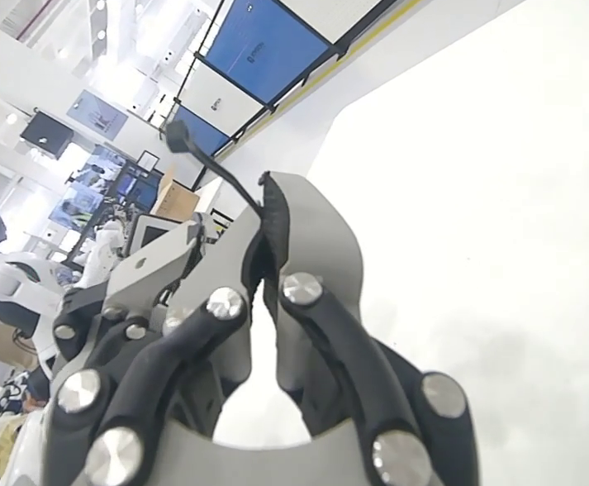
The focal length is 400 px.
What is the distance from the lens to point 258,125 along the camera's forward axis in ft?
13.56

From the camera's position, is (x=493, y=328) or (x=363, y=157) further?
(x=363, y=157)

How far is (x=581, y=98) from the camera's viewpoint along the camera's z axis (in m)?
0.29

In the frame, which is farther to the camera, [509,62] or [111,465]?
[509,62]

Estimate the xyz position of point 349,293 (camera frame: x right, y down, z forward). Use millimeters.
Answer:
(15, 12, 100)

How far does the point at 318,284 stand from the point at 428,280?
26.4cm

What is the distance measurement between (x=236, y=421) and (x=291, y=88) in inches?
140.66

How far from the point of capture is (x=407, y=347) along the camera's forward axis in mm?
317

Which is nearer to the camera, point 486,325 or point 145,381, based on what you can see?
point 145,381

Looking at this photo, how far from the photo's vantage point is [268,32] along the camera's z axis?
3.04 metres

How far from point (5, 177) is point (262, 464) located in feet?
20.90

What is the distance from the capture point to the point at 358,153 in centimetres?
54.7

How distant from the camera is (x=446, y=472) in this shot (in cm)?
6.8

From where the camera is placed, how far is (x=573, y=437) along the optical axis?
0.21 m

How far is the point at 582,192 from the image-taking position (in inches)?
10.12

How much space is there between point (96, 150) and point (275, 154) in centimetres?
319.1

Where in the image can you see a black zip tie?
(210,166)

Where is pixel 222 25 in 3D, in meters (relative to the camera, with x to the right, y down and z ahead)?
(-0.636, -2.009, 3.188)
